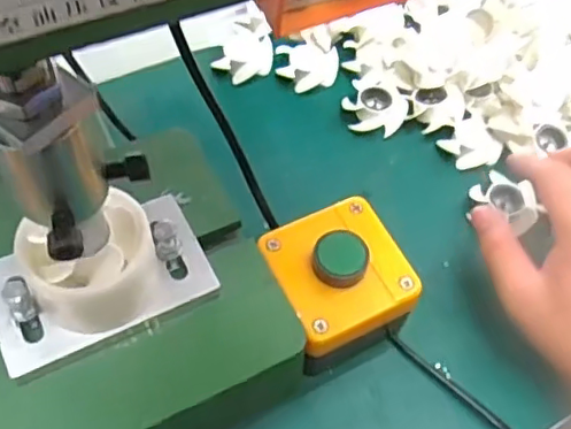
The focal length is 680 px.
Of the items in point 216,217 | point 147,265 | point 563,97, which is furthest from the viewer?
point 563,97

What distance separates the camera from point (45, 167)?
0.775 feet

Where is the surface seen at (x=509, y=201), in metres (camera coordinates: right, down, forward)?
(0.145, -0.008, 0.432)

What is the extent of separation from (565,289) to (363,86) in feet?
0.689

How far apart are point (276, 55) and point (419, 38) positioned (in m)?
0.106

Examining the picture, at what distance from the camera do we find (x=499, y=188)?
1.420 feet

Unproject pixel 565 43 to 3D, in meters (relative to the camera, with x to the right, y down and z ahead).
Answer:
(0.208, -0.127, 0.491)

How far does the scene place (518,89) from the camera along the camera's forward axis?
0.465m

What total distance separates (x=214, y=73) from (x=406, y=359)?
0.246 meters

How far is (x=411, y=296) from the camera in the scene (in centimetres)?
34.6

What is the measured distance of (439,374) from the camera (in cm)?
37.6

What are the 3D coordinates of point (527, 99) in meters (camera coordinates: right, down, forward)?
(0.167, -0.079, 0.459)

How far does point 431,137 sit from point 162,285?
23.4 centimetres

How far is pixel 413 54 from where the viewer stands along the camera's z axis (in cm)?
48.6

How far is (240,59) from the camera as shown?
19.36 inches

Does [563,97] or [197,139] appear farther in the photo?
[563,97]

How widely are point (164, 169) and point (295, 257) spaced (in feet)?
0.354

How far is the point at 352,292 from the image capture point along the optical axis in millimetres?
346

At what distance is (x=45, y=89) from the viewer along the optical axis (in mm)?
213

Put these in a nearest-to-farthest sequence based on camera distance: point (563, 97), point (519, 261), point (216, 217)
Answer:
point (519, 261), point (216, 217), point (563, 97)

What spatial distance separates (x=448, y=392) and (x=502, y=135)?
7.25 inches

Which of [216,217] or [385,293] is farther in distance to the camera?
[216,217]
